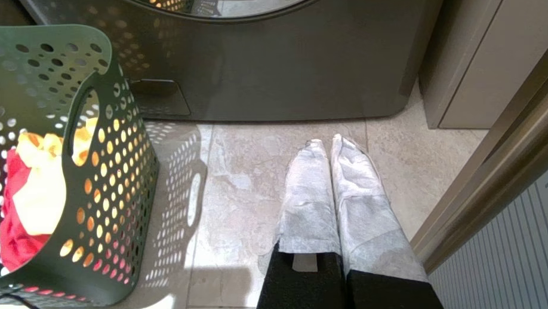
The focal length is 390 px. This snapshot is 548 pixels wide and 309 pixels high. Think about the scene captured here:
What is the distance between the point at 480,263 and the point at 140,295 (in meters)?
0.557

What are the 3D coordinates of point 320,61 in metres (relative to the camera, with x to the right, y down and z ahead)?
(0.084, -0.159, 0.674)

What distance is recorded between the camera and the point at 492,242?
35.1cm

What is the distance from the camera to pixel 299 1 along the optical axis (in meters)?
0.561

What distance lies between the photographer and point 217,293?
2.239 ft

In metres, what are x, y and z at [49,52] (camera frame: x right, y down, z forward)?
(-0.347, -0.157, 0.632)

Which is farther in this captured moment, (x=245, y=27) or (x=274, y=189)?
(x=274, y=189)

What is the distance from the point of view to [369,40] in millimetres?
630

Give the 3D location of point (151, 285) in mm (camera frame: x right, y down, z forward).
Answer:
(-213, 232, 700)

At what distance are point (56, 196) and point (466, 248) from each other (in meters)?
0.571

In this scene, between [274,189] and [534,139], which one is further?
[274,189]

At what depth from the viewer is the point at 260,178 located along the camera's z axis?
0.788 meters

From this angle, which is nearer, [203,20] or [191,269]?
[203,20]

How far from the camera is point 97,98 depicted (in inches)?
20.58

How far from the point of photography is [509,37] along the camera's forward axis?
58.0cm

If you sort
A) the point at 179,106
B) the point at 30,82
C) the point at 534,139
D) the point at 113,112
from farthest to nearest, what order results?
the point at 179,106
the point at 30,82
the point at 113,112
the point at 534,139

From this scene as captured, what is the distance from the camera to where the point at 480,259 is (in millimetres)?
380

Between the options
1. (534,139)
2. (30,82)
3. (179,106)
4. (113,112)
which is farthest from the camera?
(179,106)

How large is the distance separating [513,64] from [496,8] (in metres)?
0.130

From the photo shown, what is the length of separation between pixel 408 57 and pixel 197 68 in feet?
1.215

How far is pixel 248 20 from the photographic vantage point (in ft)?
1.971

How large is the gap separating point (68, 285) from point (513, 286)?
0.507 m

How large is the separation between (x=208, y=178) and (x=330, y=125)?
279mm
